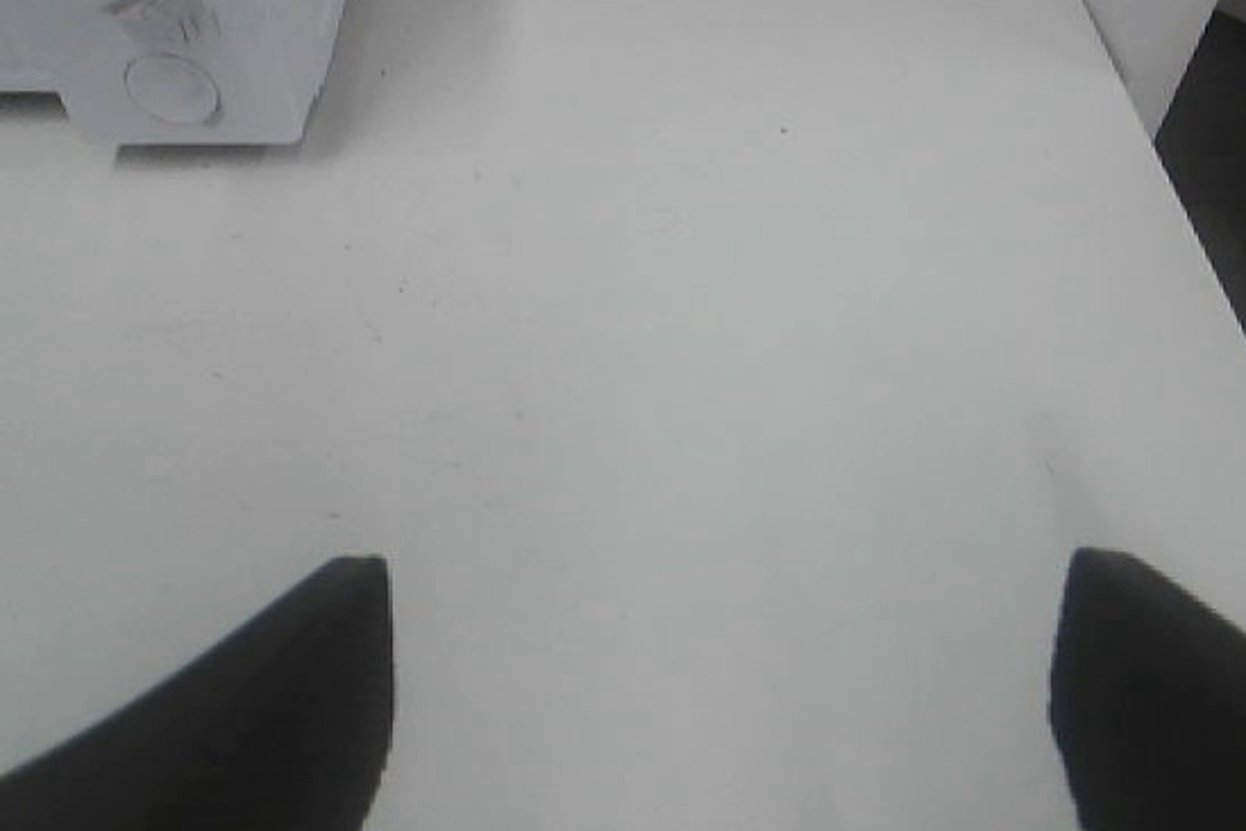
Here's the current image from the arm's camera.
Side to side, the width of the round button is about 3.5 centimeters.
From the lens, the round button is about 47.2 centimeters away.
